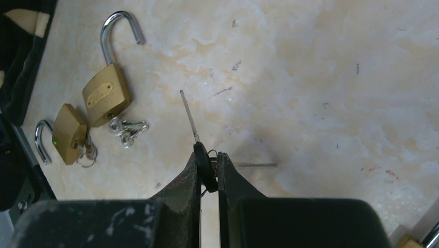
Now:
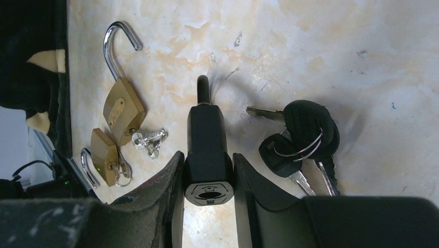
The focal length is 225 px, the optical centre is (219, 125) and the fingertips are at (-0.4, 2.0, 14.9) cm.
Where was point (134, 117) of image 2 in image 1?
[118, 104]
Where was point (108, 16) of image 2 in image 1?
[114, 2]
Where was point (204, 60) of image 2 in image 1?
[202, 72]
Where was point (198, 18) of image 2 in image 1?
[206, 36]
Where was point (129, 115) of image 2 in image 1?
[113, 100]
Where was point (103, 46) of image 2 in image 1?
[102, 28]
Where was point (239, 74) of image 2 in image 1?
[231, 93]
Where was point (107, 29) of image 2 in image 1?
[111, 14]
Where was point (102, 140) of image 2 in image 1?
[73, 117]
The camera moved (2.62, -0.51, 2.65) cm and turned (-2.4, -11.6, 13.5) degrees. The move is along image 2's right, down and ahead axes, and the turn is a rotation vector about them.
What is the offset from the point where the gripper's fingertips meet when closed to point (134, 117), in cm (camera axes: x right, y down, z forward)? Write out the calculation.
In image 1: (118, 104)
Lens distortion: small
With the camera's turn undone = (118, 104) rotated by (2.4, 11.6, -13.5) degrees = (165, 114)
Parallax in x = 165 - 134 = 31 px
Pixels from centre = 165 - 219 = -54 px
Depth = (focal length · move right - pixels from centre · move ahead) / parallax = (225 · 2.62 - (-54) · 2.65) / 31 = (589.5 - (-143.1)) / 31 = 732.6 / 31 = 23.6 cm
Right of the camera = (x - centre x) · depth / focal length = (134 - 219) · 23.6 / 225 = -8.9 cm
Down from the camera = (y - centre y) · depth / focal length = (117 - 125) · 23.6 / 225 = -0.8 cm
From the fingertips = (right, down, depth) - fingertips = (-8.9, -0.8, 23.6) - (-0.4, 2.0, 14.9) = (-8.5, -2.8, 8.7) cm
Would the fingertips close on that exact spot? no
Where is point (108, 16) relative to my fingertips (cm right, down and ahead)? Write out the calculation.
In image 1: (114, 2)
Lens distortion: small
With the camera's turn undone = (114, 2) rotated by (2.4, 11.6, -13.5) degrees = (139, 21)
Parallax in x = 139 - 108 = 31 px
Pixels from centre = 139 - 219 = -80 px
Depth = (focal length · move right - pixels from centre · move ahead) / parallax = (225 · 2.62 - (-80) · 2.65) / 31 = (589.5 - (-212)) / 31 = 801.5 / 31 = 25.9 cm
Right of the camera ≈ -13.0 cm
Down from the camera ≈ -12.8 cm
From the fingertips = (right, down, depth) - fingertips = (-13.0, -12.8, 25.9) - (-0.4, 2.0, 14.9) = (-12.6, -14.8, 11.0) cm
Would the fingertips close on that exact spot? no
